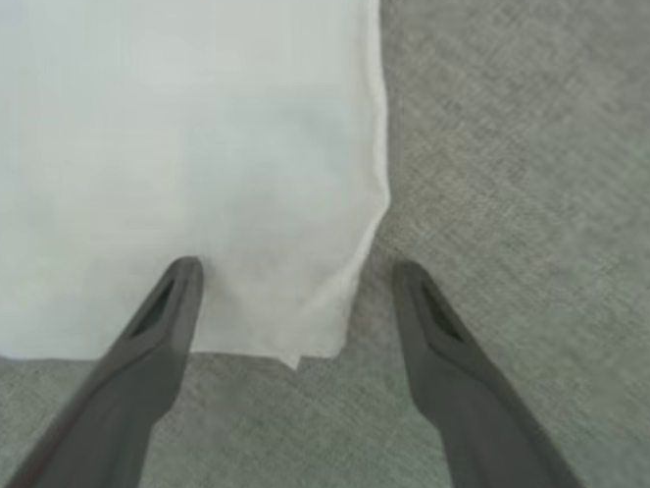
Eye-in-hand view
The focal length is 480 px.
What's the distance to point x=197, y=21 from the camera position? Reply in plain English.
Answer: The depth is 0.091 m.
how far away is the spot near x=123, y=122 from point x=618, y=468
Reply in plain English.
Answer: Best guess: 0.130 m.
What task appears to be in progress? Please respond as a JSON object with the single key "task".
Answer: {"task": "manipulating a piece of cloth, possibly to grasp or fold it"}
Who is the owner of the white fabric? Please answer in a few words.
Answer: The photo cannot show this.
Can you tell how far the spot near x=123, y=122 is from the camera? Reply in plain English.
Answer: I'd say 0.096 m.
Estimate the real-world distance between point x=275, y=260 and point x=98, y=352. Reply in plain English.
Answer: They're about 0.048 m apart.
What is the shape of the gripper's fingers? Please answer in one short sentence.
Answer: The fingers are elongated and taper towards rounded tips.
